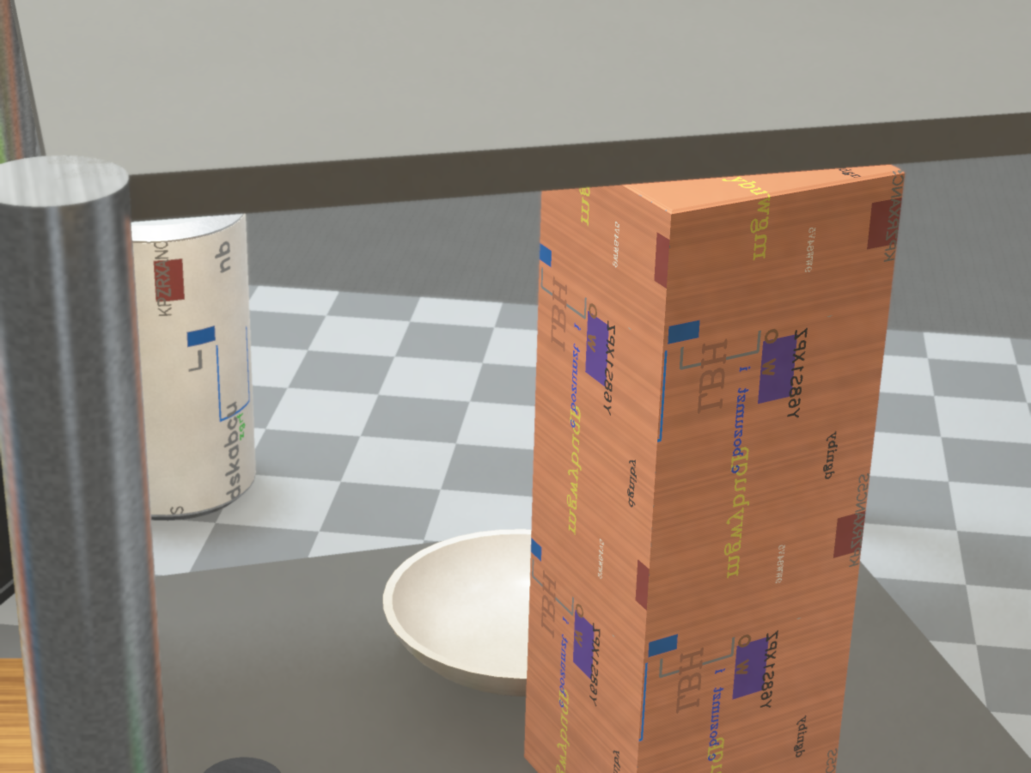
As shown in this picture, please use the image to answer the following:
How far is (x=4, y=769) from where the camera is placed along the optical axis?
1.983ft

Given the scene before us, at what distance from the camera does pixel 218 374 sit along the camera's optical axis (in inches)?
28.69

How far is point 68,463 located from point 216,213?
0.131ft

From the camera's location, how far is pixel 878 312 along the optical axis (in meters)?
0.513

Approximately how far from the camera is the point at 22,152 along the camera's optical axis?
0.610 meters

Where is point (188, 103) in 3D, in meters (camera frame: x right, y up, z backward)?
(-0.049, 0.043, -0.291)

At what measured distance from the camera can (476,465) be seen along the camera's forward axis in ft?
2.612

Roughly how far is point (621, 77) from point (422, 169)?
0.164ft

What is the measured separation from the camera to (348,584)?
2.283 feet

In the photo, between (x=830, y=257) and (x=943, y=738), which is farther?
(x=943, y=738)

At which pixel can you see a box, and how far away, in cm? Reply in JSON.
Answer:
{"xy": [703, 467], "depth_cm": 50.5}

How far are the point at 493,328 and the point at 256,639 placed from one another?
0.969 feet

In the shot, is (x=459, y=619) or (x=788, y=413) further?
(x=459, y=619)

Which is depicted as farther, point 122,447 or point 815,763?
point 815,763

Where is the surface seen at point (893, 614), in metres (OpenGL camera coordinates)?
(0.135, -0.081, -0.686)

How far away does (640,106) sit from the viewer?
0.295 meters

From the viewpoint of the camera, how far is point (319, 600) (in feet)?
2.249

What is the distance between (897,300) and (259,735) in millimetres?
2284
